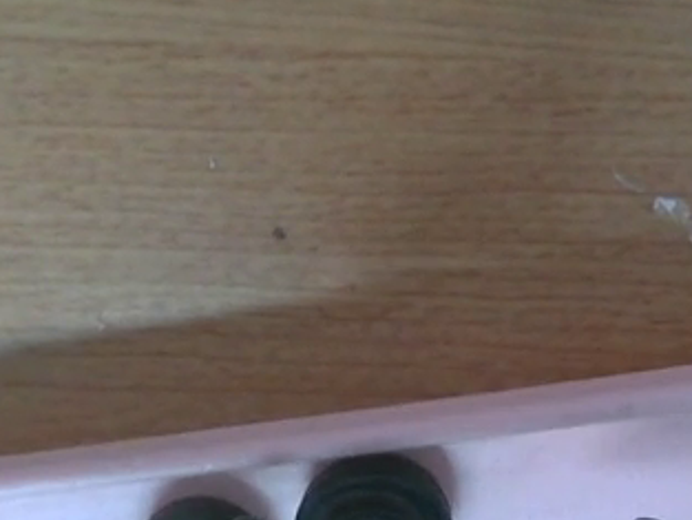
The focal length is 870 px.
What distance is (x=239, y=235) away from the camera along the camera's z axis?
4.09 inches

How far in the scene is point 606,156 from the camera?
95mm

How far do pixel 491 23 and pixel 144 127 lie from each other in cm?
4.1

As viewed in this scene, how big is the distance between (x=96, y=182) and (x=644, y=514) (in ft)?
0.26

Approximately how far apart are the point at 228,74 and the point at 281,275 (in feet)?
0.08

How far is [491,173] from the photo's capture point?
0.10 m

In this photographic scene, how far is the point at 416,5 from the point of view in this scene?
9.3 centimetres

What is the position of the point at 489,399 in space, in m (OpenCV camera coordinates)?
(0.016, 0.016, 0.098)

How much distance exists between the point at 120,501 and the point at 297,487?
2.3cm

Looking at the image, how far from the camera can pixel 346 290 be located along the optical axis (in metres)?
0.10

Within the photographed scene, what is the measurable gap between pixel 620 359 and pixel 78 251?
0.219 feet

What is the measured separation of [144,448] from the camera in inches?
4.00

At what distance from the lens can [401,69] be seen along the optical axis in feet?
0.31

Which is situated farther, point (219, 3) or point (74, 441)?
point (74, 441)

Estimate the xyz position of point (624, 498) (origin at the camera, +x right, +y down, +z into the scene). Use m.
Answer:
(0.035, 0.030, 0.106)

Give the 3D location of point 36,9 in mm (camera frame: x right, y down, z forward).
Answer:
(-34, -27, 98)

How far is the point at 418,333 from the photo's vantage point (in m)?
0.10

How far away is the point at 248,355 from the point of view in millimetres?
109
